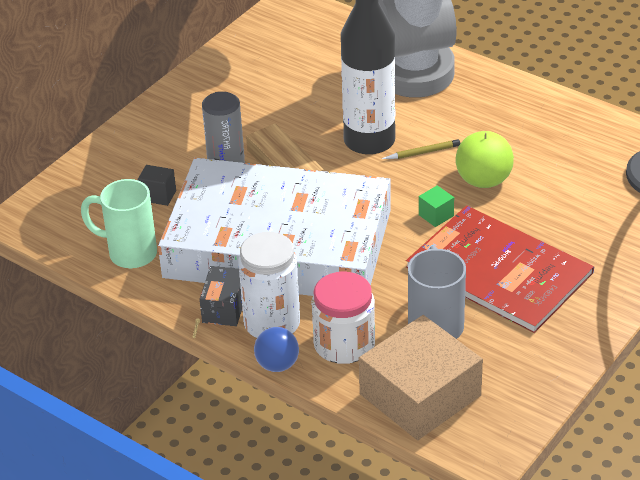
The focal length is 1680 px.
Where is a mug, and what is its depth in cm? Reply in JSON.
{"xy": [437, 289], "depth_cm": 208.5}
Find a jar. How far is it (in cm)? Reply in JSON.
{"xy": [269, 283], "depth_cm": 209.2}
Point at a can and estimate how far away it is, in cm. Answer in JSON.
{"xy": [223, 127], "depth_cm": 232.6}
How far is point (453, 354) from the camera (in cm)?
204.5
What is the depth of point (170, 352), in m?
3.036
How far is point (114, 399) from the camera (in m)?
2.937
